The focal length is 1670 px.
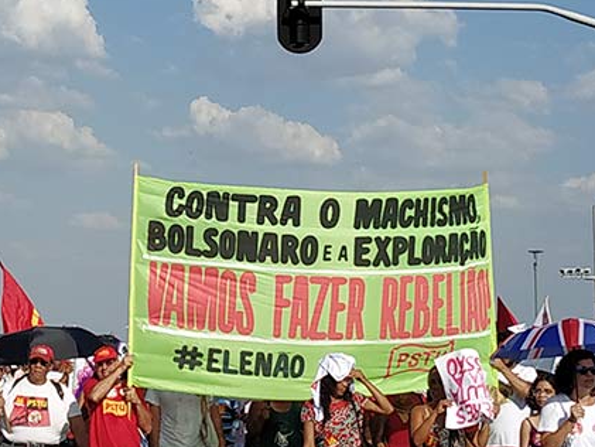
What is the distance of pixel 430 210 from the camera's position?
43.4ft

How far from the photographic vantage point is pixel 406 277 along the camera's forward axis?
1301 cm

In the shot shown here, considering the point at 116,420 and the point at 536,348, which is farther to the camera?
the point at 536,348

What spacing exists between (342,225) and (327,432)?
6.92 feet

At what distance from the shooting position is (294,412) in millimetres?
13670

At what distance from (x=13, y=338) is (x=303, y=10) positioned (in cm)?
449

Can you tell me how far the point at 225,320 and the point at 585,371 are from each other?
10.2ft

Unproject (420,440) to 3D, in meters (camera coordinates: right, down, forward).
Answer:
(0.90, 1.59, 12.30)

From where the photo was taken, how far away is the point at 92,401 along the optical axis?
41.4 feet

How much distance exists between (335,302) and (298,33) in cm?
521

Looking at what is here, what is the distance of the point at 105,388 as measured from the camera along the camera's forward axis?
12406mm

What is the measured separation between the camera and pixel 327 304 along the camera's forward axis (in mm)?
12779

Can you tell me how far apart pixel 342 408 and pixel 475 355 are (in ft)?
4.25

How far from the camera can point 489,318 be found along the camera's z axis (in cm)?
1299

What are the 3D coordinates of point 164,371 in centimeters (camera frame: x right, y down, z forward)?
(-99, 110, 1241)

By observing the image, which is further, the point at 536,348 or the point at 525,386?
the point at 536,348

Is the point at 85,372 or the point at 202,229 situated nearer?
the point at 202,229

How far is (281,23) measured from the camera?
1732cm

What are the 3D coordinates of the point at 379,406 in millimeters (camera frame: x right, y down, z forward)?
(600, 1342, 12294)

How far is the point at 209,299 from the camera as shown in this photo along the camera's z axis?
12.6 metres

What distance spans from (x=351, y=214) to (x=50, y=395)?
2.73 m
